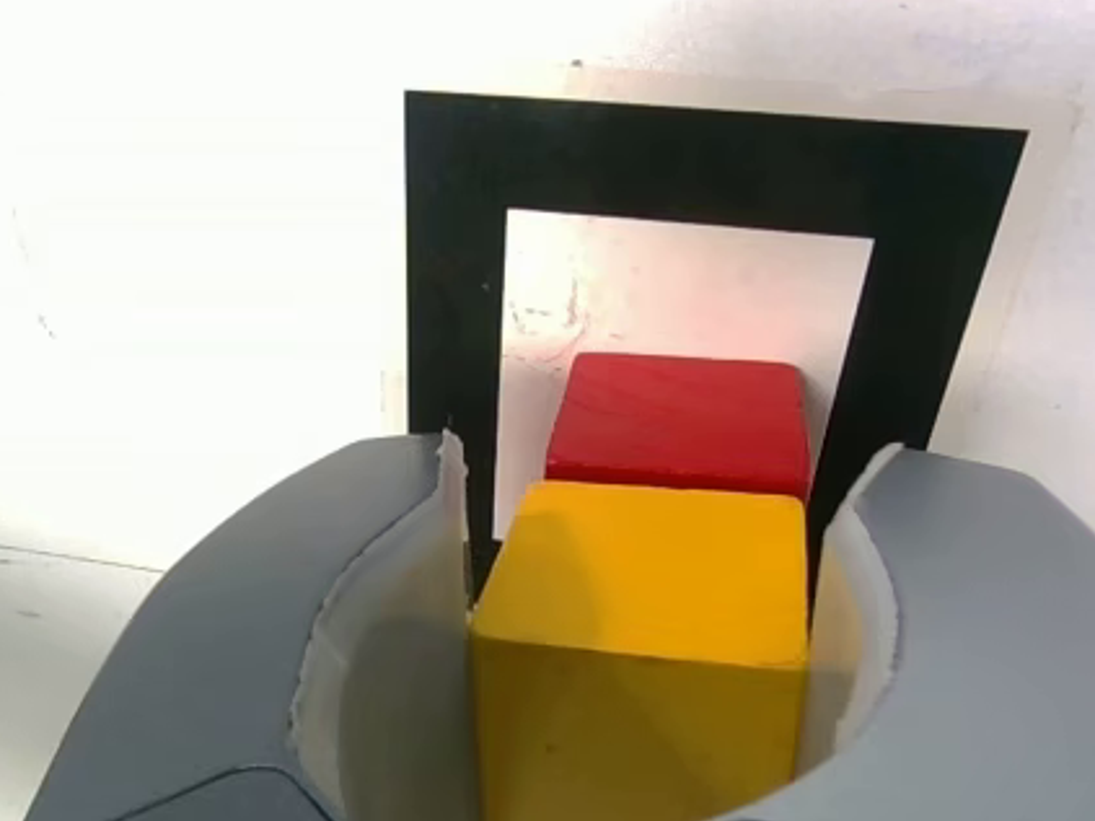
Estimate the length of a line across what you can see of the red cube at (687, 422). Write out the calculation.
Physical span ≈ 4.0 cm
Edges: (557, 413), (810, 432)
Span in the image = √((810 - 557)² + (432 - 413)²) = 254 px
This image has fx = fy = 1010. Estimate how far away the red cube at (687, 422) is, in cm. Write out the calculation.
Depth = focal length × physical span / span in the image = 1010 × 4.0 / 254 = 15.9 cm
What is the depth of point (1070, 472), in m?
0.180
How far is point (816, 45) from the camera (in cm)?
15.1
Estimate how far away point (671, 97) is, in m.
0.159
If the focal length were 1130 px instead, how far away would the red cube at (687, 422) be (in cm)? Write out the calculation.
Depth = focal length × physical span / span in the image = 1130 × 4.0 / 254 = 17.8 cm
